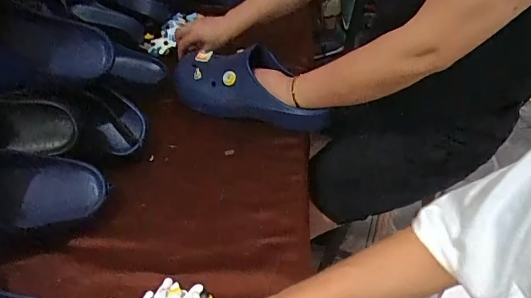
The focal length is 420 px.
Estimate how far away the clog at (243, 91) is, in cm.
72.8
